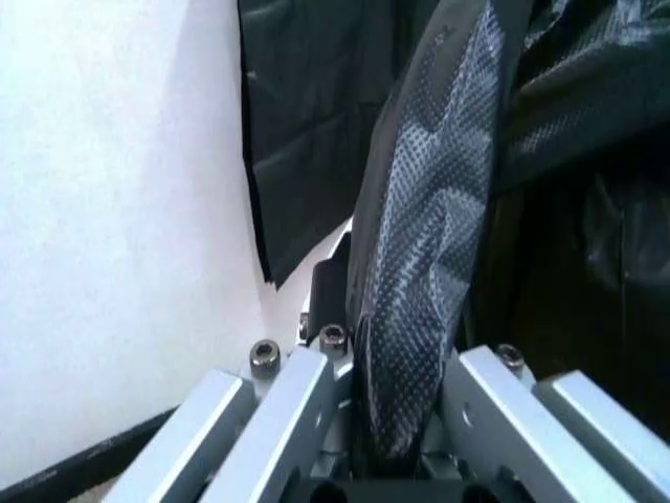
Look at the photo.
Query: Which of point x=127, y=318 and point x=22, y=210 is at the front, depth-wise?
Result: point x=22, y=210
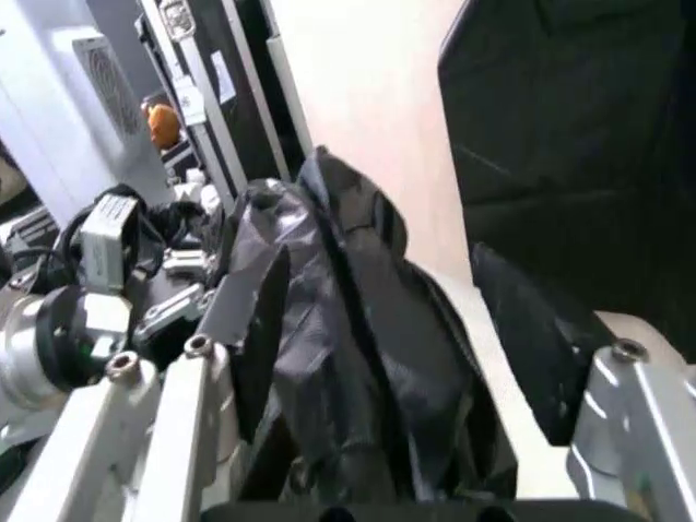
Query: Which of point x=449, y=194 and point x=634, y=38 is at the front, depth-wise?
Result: point x=634, y=38
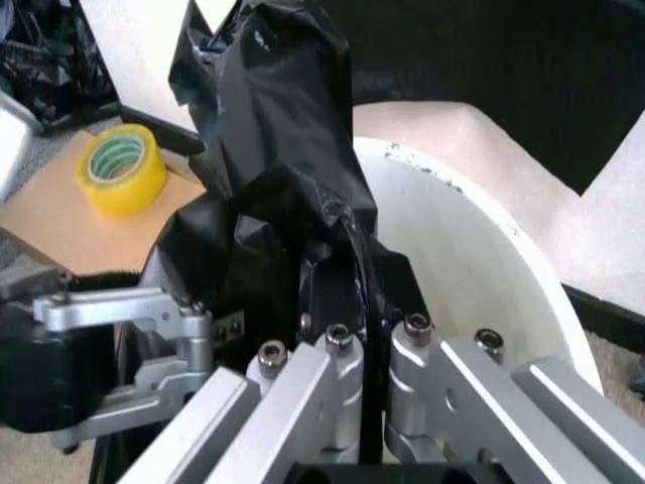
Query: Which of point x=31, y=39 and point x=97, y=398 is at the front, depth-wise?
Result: point x=97, y=398
